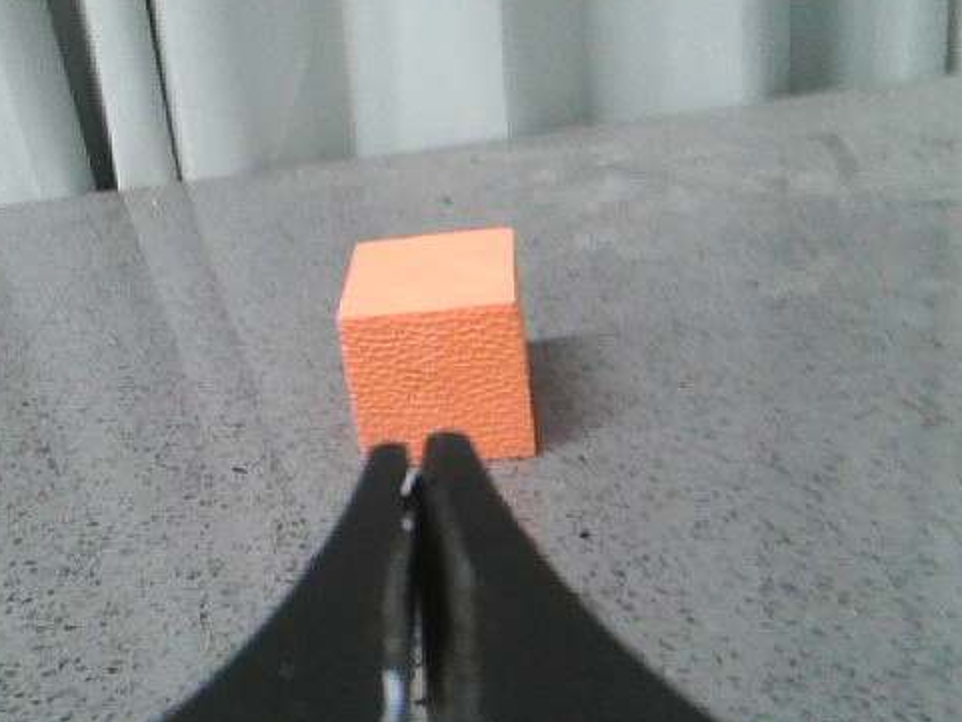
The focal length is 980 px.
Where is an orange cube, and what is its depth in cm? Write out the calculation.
Position in the image: (429, 315)
Edges: (345, 360), (524, 340)
Apparent size = sqrt((524 - 345)**2 + (360 - 340)**2) = 180 px
Actual size ~ 5.8 cm
Depth = focal length * actual size / apparent size = 980 * 5.8 / 180 = 31.6 cm
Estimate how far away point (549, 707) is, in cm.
6.4
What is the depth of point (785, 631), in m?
0.250
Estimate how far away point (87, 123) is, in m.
0.687
